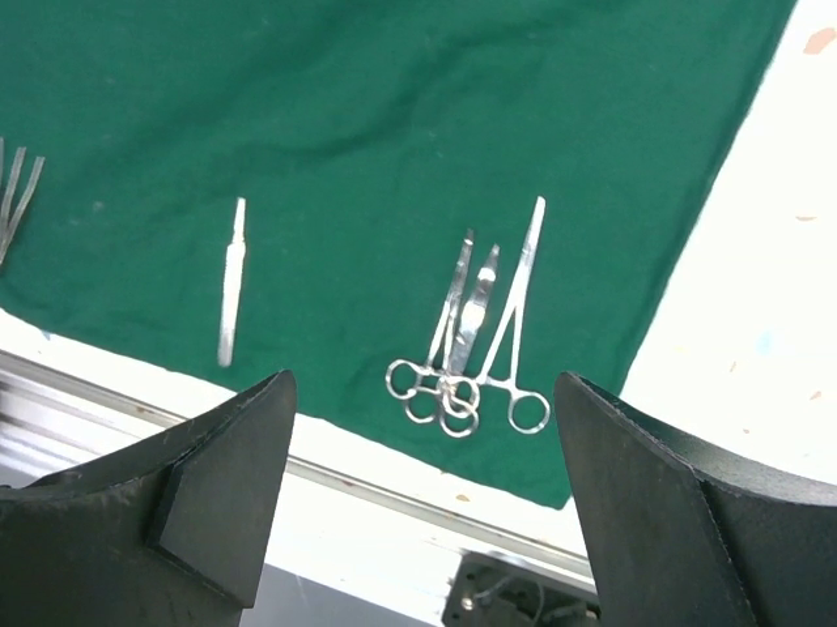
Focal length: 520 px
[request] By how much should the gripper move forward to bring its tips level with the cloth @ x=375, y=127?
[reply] 22 cm.
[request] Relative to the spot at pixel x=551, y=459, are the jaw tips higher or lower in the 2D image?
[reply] Higher.
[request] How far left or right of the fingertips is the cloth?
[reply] Left 3 cm.
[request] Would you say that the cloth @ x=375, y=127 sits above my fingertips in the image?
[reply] Yes.
